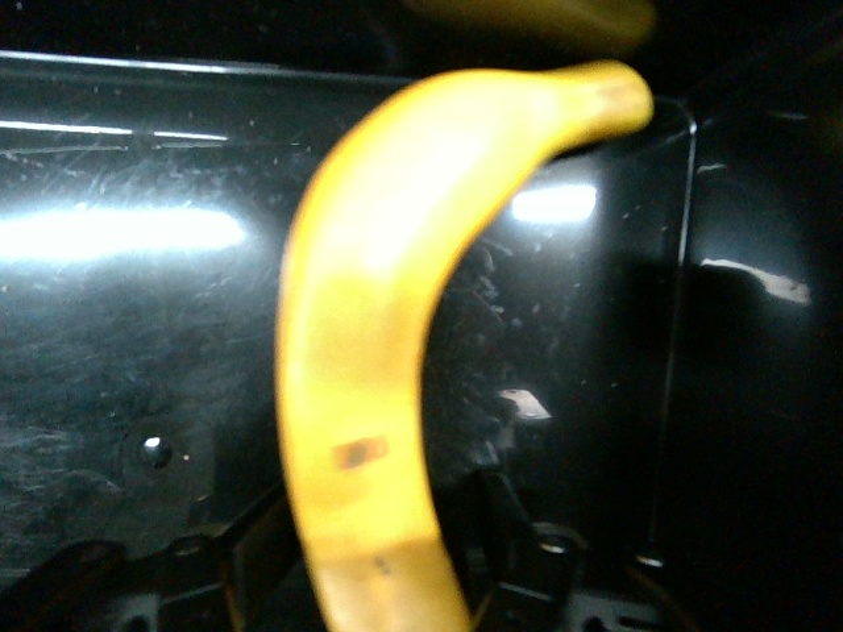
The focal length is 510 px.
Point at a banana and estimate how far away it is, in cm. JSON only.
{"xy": [369, 329], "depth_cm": 10.5}
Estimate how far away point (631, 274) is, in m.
0.149
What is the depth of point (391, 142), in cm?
10.7
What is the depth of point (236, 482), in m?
0.149
